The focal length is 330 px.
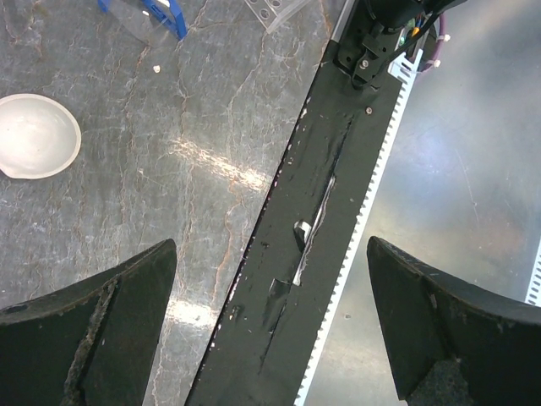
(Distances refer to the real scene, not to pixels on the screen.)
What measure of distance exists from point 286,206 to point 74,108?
219 millimetres

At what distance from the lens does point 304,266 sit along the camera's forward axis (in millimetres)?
367

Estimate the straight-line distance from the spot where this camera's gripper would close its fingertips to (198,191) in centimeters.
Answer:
19.5

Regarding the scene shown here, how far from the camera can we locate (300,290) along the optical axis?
36.7cm

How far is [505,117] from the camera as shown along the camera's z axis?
0.504m

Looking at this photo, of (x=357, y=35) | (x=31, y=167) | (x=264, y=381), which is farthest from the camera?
(x=357, y=35)

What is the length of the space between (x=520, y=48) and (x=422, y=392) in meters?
0.625

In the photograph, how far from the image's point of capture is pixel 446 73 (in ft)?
1.500

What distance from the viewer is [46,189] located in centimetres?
27.7

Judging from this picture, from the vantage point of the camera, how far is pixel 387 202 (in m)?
0.415

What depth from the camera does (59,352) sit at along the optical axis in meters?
0.069

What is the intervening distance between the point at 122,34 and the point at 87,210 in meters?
0.163

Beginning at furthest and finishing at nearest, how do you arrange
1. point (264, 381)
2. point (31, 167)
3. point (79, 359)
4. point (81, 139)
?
1. point (264, 381)
2. point (81, 139)
3. point (31, 167)
4. point (79, 359)

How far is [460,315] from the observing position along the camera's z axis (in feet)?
0.242

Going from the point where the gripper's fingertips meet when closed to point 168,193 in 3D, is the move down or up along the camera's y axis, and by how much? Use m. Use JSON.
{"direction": "up", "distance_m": 0.029}

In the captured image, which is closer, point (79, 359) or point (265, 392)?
point (79, 359)

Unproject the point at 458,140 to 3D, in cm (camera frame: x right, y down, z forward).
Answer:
(25.9, -8.9, 46.4)

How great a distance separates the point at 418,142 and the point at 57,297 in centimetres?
44.0

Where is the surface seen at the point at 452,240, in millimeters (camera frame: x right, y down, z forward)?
(247, 51, 458)

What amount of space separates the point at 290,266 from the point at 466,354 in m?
0.294

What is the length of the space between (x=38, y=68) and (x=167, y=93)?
4.12 inches

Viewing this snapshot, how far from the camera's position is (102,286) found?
91mm

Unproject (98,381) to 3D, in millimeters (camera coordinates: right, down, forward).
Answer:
(-45, 45, 83)

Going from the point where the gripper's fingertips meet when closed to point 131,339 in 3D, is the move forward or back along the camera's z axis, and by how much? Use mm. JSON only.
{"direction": "back", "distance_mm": 48}

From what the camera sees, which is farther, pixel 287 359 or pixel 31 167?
pixel 287 359

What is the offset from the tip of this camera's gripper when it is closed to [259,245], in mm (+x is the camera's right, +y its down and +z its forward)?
(-14, 25, 201)

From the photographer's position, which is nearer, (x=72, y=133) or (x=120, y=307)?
(x=120, y=307)
